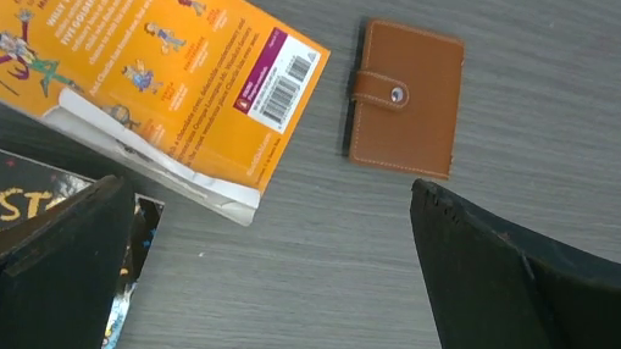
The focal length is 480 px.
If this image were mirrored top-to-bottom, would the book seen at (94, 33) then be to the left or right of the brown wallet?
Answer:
left
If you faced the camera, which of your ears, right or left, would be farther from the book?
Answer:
left
